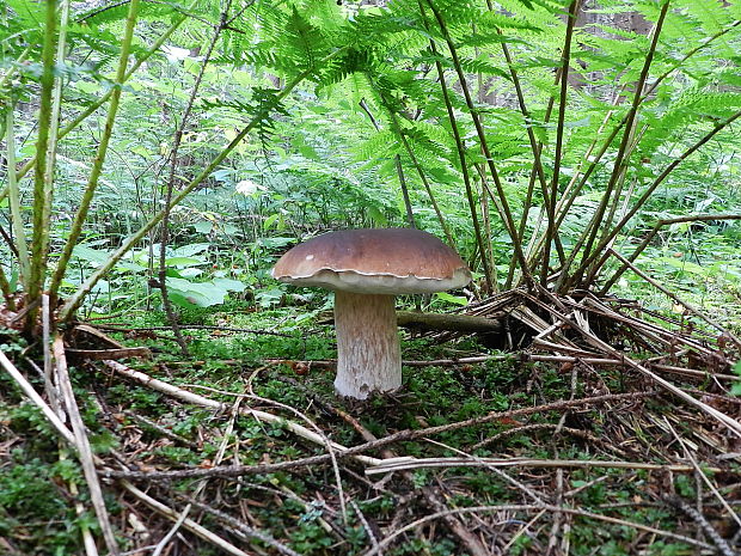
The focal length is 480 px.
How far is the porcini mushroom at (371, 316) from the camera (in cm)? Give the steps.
Endpoints: (313, 236), (397, 390)
Physical size ≈ 12.0 cm
Apparent size = √((397 - 313)² + (390 - 236)²) = 175 px
Depth = focal length × physical size / apparent size = 480 × 12.0 / 175 = 32.9 cm
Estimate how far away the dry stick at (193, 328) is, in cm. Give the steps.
Endpoints: (92, 326), (291, 333)
Physical size ≈ 18.6 cm
Apparent size = √((291 - 92)² + (333 - 326)²) = 199 px
Depth = focal length × physical size / apparent size = 480 × 18.6 / 199 = 44.9 cm
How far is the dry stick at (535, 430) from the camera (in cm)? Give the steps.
Endpoints: (467, 448), (624, 452)
Physical size ≈ 9.9 cm
Apparent size = √((624 - 467)² + (452 - 448)²) = 157 px
Depth = focal length × physical size / apparent size = 480 × 9.9 / 157 = 30.3 cm
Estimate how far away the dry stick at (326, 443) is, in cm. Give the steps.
Endpoints: (278, 403), (347, 524)
Physical size ≈ 8.1 cm
Apparent size = √((347 - 278)² + (524 - 403)²) = 139 px
Depth = focal length × physical size / apparent size = 480 × 8.1 / 139 = 28.0 cm
